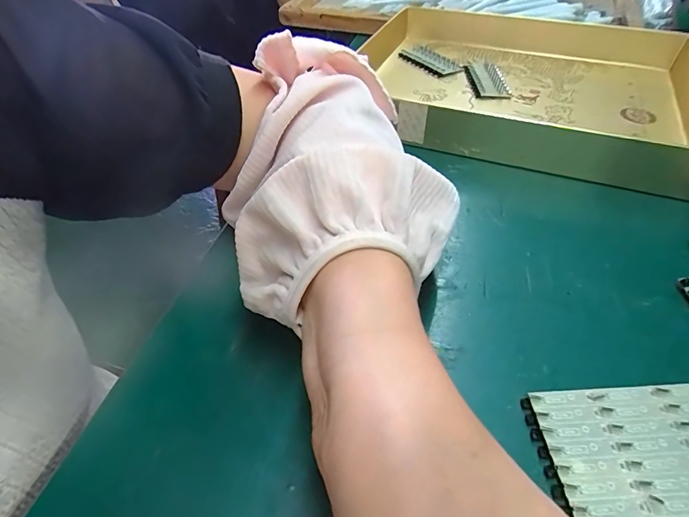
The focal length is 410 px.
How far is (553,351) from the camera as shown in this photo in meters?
0.228

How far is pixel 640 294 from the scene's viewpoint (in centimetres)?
25.4

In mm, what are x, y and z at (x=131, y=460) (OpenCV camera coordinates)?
(-101, 96, 194)

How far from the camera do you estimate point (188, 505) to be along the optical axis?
18.1 cm

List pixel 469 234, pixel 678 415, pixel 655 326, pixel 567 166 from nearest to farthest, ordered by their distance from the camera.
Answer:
pixel 678 415 → pixel 655 326 → pixel 469 234 → pixel 567 166

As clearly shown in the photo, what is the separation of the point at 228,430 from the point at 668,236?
319 mm

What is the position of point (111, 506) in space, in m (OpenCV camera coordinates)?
(-0.102, 0.109, 0.180)

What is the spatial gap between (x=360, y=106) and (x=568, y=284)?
0.570 feet

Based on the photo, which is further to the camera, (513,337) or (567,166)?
(567,166)

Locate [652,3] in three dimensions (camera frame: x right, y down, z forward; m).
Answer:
(0.448, -0.372, 0.597)

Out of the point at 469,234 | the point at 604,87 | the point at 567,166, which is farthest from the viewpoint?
the point at 604,87

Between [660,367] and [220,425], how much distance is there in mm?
231

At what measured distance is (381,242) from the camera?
6.76 inches

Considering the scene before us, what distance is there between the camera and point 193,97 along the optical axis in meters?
0.220

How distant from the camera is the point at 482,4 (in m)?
0.588

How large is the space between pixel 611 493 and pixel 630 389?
5.6cm

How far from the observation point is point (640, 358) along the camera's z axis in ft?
0.730

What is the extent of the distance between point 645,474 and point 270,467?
0.547 feet

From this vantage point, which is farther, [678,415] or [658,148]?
[658,148]

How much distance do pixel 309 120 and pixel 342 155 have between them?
0.194 feet

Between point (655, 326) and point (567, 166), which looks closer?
point (655, 326)

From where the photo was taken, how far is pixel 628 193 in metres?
0.326

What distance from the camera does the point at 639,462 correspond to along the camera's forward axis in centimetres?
18.3
